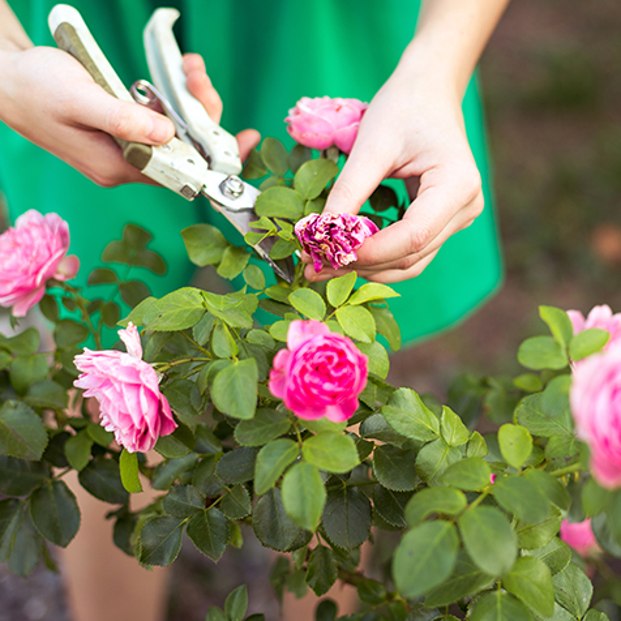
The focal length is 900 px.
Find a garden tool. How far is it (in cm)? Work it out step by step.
Position in the image: (192, 125)
Opposite edges: (69, 5), (291, 279)
Size in the image = √((291 - 69)² + (279 - 5)²) = 353 px
Physical size ≈ 21.4 cm
Distance = focal length × physical size / size in the image = 900 × 21.4 / 353 = 54.6 cm
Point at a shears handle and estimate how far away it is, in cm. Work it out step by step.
Position in the image: (138, 155)
Opposite edges: (52, 9), (193, 197)
Size in the image = √((193 - 52)² + (197 - 9)²) = 235 px
Physical size ≈ 14.1 cm
Distance = focal length × physical size / size in the image = 900 × 14.1 / 235 = 54.0 cm
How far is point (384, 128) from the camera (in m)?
0.52
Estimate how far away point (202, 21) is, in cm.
69.9
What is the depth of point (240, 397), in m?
0.39
